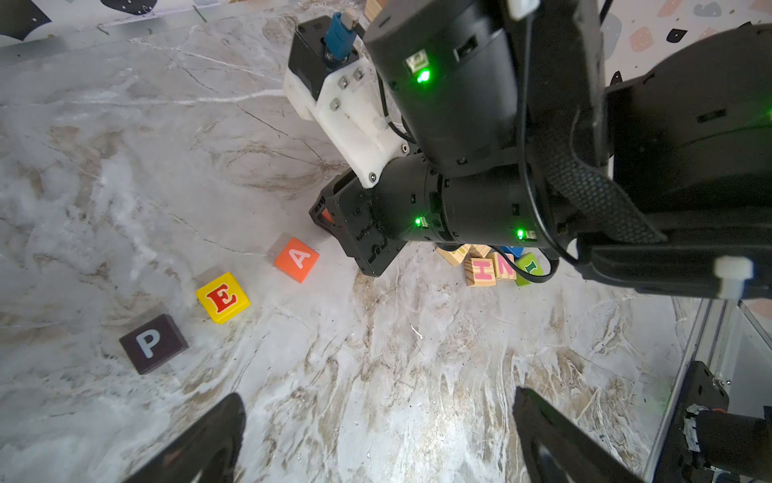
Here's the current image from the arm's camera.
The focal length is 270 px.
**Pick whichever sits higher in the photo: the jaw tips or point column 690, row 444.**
The jaw tips are higher in the photo.

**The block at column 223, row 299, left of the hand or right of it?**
Going by the photo, left.

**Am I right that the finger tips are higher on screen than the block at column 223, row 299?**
No.

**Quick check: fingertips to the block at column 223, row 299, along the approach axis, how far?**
About 11.4 cm, forward only.

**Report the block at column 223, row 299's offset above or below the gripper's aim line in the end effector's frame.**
Go 4.1 cm down.

